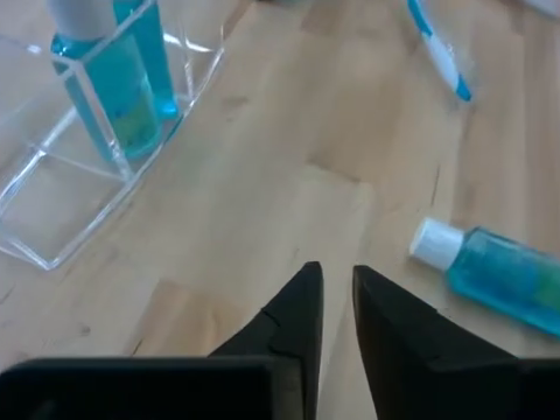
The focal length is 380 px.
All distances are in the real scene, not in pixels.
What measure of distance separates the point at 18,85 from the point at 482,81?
31.6cm

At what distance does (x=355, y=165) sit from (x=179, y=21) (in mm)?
174

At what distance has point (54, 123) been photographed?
0.228 m

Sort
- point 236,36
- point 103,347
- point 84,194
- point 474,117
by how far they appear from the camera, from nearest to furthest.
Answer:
point 103,347 → point 84,194 → point 474,117 → point 236,36

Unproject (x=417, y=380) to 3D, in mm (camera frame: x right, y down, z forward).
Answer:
(22, 28, 60)

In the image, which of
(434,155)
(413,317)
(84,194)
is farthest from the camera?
(434,155)

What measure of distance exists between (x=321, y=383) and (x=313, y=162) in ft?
0.397

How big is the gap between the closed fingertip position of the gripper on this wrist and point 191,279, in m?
0.097

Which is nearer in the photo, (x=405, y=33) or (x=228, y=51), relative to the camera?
(x=228, y=51)

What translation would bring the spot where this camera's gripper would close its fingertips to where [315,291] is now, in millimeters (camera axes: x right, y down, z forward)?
(-9, -1, -22)

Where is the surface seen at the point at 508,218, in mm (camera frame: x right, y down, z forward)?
(134, 5, 214)

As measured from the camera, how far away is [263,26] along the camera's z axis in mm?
289

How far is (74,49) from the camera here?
161mm

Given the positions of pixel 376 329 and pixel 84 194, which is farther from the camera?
pixel 84 194

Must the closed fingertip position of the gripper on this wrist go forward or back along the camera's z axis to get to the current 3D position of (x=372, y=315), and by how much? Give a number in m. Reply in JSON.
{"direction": "back", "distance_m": 0.026}

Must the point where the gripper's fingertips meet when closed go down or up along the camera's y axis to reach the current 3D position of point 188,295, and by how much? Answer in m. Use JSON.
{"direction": "down", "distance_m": 0.020}

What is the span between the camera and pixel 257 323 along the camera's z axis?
0.070m

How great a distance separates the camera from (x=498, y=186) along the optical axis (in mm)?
226

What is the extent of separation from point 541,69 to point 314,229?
0.798 ft

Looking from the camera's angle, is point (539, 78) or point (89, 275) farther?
point (539, 78)

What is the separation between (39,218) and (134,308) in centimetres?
7.1

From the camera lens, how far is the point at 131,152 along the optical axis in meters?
0.210

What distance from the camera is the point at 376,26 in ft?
0.986

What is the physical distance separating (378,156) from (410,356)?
0.182 m

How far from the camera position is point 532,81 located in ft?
0.919

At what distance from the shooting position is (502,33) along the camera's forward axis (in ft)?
1.017

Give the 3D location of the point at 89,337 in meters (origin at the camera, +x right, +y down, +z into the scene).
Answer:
(-0.083, 0.056, 0.168)
